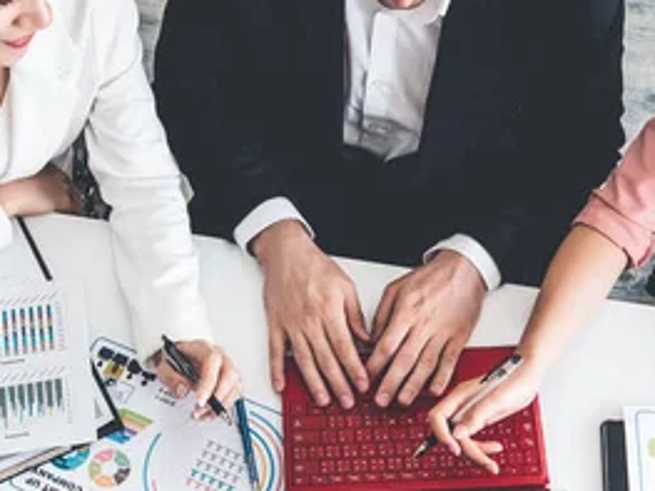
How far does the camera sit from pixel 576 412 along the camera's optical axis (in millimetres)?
1672

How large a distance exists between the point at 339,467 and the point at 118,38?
25.3 inches

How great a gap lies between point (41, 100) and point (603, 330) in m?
0.75

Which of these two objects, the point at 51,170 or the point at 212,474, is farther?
the point at 51,170

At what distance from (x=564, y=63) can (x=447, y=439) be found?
1.99ft

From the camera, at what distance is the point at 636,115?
288cm

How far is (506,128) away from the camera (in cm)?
205

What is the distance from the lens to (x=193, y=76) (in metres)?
2.01

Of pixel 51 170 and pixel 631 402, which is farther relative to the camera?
pixel 51 170

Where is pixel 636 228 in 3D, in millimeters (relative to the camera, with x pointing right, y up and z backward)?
(381, 21, -1821)

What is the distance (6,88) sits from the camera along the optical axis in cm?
187

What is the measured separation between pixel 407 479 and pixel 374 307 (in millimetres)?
291

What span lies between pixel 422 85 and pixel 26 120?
1.76 ft

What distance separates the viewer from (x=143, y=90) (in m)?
1.92

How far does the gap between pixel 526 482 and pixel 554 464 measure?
11 cm

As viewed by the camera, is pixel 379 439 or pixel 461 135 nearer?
pixel 379 439

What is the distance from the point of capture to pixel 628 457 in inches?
63.9

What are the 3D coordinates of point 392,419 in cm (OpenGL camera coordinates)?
(7, -19, -161)

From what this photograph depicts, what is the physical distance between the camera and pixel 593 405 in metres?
1.68

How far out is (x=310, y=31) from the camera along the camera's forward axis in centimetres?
193

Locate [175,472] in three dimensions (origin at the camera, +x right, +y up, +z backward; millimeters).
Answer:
(-164, -245, -1630)
